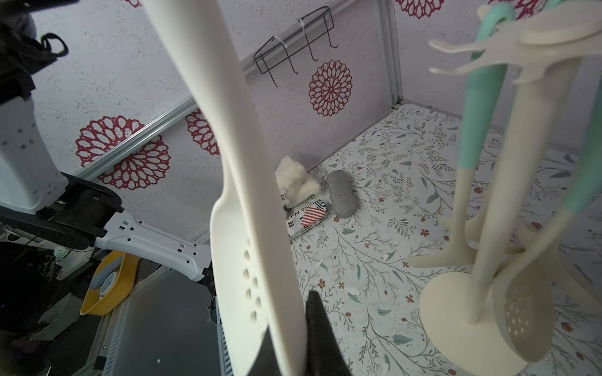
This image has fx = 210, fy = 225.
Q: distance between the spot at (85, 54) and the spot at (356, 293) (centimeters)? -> about 77.4 cm
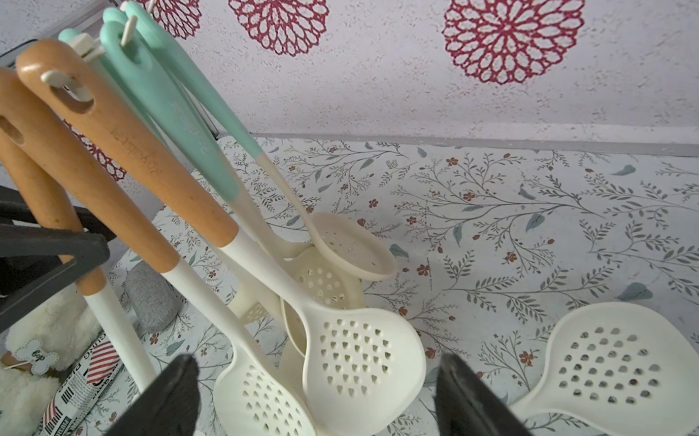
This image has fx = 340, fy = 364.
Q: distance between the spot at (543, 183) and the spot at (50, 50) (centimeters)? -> about 55.7 cm
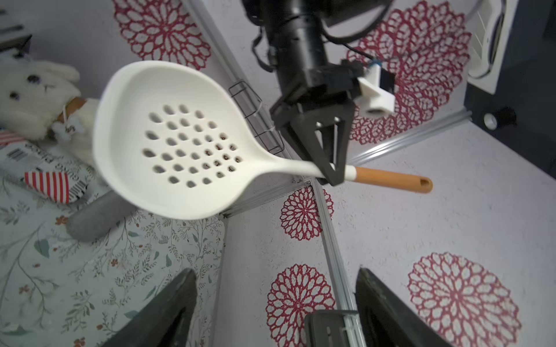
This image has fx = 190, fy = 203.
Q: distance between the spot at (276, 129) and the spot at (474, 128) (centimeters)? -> about 73.6 cm
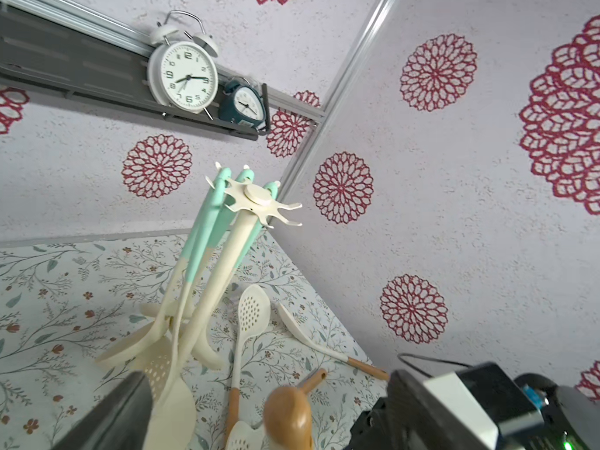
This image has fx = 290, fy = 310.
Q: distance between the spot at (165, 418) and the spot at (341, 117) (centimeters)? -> about 82.3 cm
